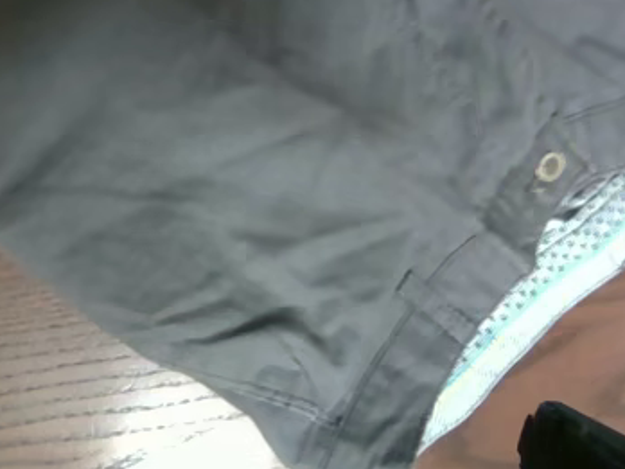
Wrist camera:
**Question:** If I'm looking through this camera, how far away is the spot at pixel (588, 110)? Use inches. Leave out the unit.
**Answer:** 11.0

**Question:** quick q: the stitched waistband at (475, 286) under 7.1 inches from the cam?
**Answer:** No.

**Question:** Point to a button.
**Answer:** (550, 168)

